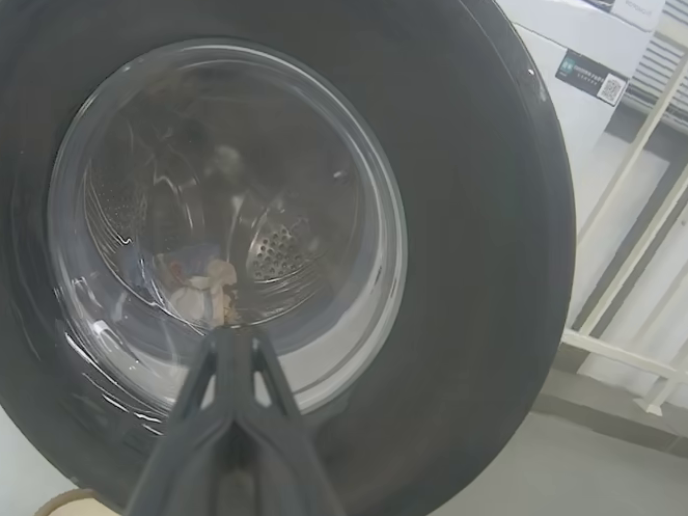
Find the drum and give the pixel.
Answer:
(276, 245)

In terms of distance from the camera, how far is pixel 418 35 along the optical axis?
28.5 cm

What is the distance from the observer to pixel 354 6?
0.289 m

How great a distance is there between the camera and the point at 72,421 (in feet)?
1.328

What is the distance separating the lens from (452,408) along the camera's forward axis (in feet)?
1.125

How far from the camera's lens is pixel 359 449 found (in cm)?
37.0

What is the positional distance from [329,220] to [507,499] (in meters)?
0.876

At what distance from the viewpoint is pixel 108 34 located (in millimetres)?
323

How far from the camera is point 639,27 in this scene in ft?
1.471

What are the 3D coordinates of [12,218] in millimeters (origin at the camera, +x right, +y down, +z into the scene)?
(-274, -32, 382)

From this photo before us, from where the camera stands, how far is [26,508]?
51.1 cm

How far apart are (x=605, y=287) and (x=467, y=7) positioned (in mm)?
1593

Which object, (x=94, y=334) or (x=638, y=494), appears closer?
(x=94, y=334)

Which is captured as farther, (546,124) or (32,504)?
(32,504)

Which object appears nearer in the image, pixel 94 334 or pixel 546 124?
pixel 546 124

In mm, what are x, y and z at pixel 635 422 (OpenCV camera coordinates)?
(851, 486, 1655)

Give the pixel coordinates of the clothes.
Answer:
(202, 277)

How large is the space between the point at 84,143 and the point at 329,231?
0.226m

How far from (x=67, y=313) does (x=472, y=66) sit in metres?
0.380
